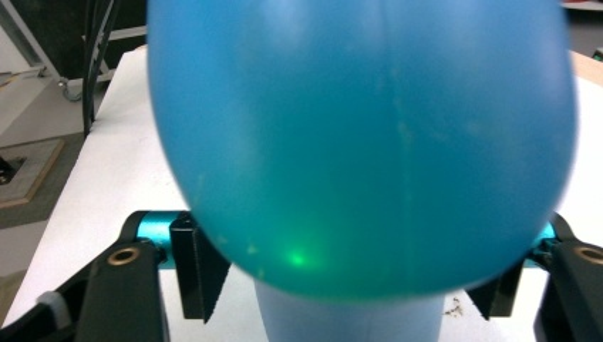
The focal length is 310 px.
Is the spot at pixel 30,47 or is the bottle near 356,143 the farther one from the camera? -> The spot at pixel 30,47
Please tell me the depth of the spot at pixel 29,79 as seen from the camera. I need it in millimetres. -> 2095 millimetres
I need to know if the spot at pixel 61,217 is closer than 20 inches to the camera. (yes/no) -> Yes
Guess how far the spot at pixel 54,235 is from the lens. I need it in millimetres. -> 224 millimetres
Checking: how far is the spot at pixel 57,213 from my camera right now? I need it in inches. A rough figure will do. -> 9 inches
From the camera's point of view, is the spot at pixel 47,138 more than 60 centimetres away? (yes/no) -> Yes
